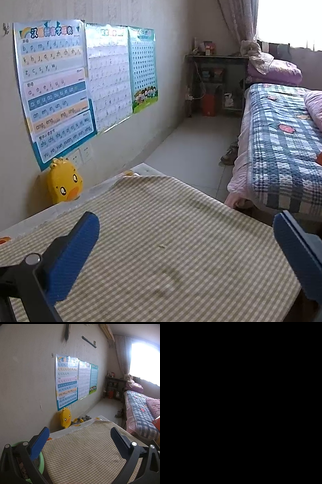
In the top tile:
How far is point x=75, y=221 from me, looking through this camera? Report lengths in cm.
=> 45.4
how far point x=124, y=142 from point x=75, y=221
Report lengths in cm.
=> 92.5
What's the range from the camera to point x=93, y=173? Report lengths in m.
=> 1.094
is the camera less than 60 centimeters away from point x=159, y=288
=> yep
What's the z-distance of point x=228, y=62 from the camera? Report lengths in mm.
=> 2193
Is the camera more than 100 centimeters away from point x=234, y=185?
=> nope
